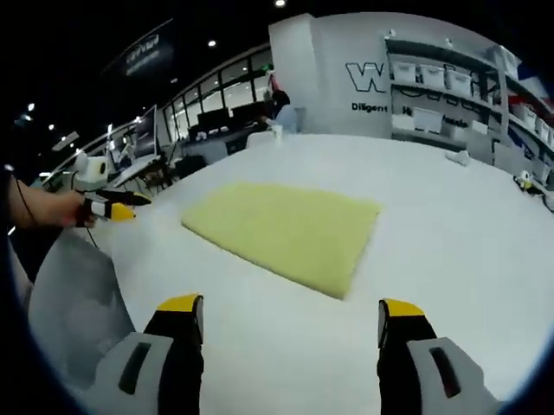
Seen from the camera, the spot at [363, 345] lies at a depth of 134 millimetres.
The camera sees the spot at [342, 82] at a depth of 2025 millimetres.
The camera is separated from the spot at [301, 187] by 433 millimetres.
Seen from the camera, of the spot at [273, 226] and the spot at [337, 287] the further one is the spot at [273, 226].
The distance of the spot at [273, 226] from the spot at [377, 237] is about 173 millimetres.
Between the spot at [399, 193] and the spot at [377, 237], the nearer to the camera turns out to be the spot at [377, 237].
